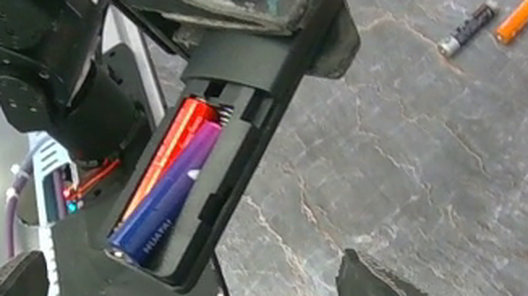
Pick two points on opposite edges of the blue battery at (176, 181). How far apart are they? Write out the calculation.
Physical span ≈ 4.2 cm
Edges: (123, 255), (217, 126)
Span in pixels = sqrt((217 - 123)^2 + (255 - 126)^2) = 160 px
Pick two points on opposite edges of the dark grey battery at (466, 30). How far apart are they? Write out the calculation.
Physical span ≈ 4.2 cm
Edges: (443, 52), (494, 5)
Span in pixels = sqrt((494 - 443)^2 + (52 - 5)^2) = 69 px
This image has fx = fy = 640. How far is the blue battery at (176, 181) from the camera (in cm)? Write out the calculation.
Distance = focal length * physical span / span in pixels = 640 * 4.2 / 160 = 16.8 cm
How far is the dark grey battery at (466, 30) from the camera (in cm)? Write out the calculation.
Distance = focal length * physical span / span in pixels = 640 * 4.2 / 69 = 39.0 cm
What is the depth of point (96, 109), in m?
0.446
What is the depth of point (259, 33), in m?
0.169
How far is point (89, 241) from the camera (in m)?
0.454
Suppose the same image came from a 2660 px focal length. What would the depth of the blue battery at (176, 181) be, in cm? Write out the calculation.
Distance = focal length * physical span / span in pixels = 2660 * 4.2 / 160 = 69.8 cm
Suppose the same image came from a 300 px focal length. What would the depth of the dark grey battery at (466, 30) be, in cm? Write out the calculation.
Distance = focal length * physical span / span in pixels = 300 * 4.2 / 69 = 18.3 cm
